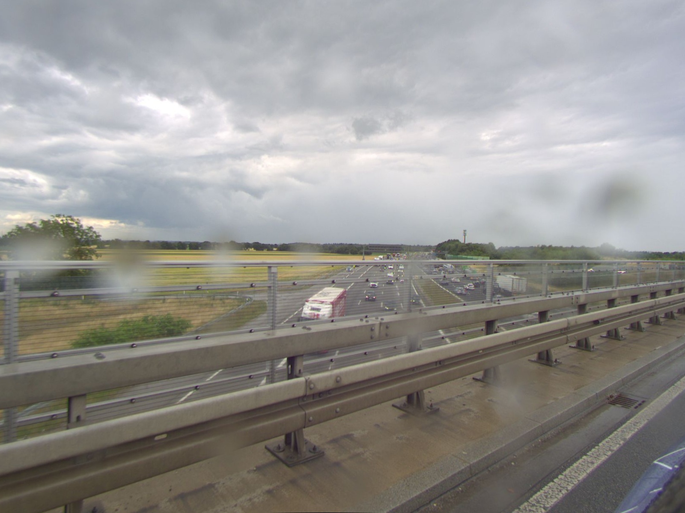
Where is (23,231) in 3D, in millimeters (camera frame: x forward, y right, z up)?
(67104, -51917, 3985)

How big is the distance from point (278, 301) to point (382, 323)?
48669 millimetres

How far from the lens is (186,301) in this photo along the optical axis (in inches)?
2602

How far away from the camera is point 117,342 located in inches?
1251

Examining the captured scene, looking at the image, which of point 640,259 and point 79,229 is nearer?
point 640,259

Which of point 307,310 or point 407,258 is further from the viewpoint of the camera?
point 307,310

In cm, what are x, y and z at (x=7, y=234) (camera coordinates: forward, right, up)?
(6902, -5618, 363)

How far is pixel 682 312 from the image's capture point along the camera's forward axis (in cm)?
1057

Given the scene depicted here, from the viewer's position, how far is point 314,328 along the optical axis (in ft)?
119

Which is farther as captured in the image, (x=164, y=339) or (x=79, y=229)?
(x=79, y=229)

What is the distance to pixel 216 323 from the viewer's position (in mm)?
47885

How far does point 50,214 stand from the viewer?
69.3 m

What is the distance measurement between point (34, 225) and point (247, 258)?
8481 centimetres

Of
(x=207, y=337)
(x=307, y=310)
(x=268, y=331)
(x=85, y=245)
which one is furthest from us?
(x=85, y=245)

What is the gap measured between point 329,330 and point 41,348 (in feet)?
79.2

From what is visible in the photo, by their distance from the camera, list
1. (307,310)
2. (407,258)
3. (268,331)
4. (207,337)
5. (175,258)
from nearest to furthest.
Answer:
(175,258)
(407,258)
(307,310)
(207,337)
(268,331)

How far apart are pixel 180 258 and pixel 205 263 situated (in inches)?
8.8

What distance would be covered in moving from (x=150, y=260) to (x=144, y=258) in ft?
0.26

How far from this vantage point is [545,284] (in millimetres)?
7877

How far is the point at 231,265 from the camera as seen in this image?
3.70m

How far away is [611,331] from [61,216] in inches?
3207

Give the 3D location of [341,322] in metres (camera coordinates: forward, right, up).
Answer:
(48.59, -0.23, -7.28)

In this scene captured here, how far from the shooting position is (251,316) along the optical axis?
52443 mm
